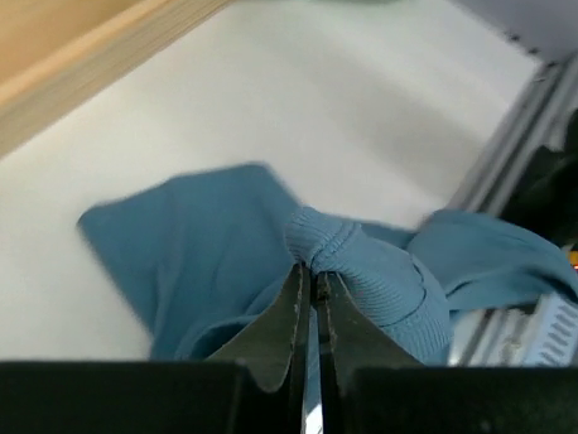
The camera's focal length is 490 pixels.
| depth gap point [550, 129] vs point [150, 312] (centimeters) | 17.8 |
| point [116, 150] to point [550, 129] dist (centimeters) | 45.3 |
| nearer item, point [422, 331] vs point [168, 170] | point [422, 331] |
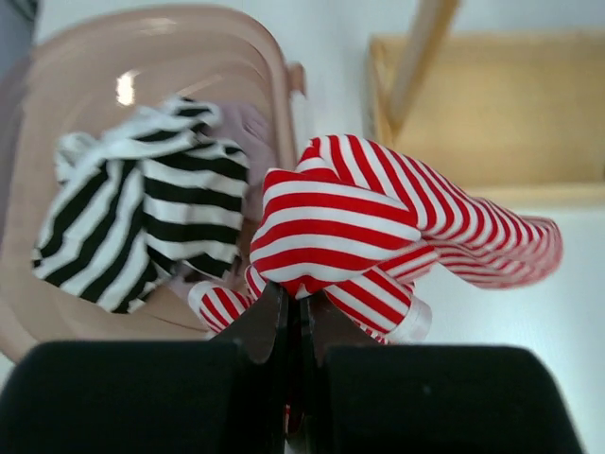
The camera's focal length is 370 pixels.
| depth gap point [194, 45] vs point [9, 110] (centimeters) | 6.3 |
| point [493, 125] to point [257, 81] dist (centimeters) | 32.8 |
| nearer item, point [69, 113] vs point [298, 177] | point [298, 177] |
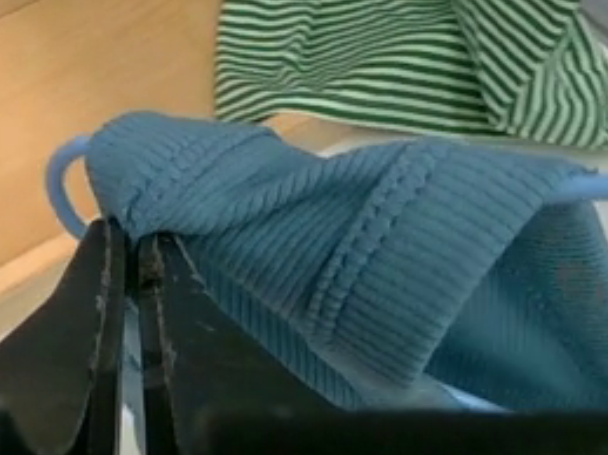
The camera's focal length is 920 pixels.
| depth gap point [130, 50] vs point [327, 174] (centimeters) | 50.7 |
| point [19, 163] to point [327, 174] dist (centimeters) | 48.6 |
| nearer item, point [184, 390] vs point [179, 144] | point [184, 390] |
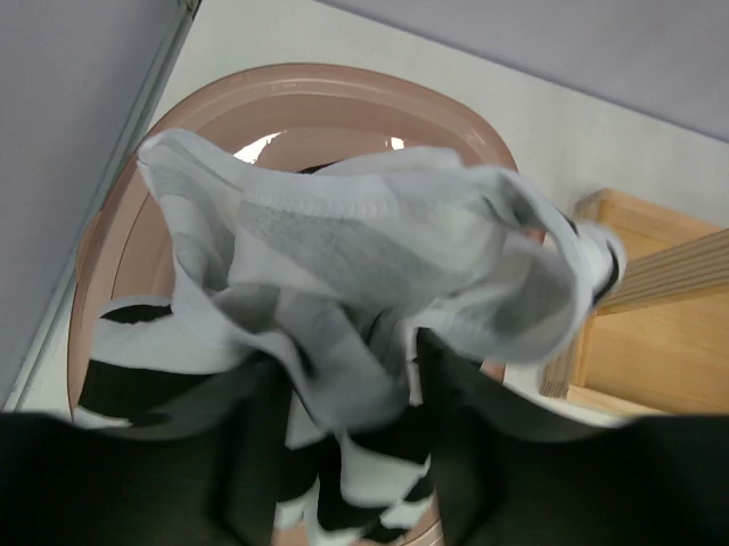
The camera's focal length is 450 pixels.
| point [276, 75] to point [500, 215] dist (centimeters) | 33.7 |
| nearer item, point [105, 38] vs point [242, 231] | point [242, 231] |
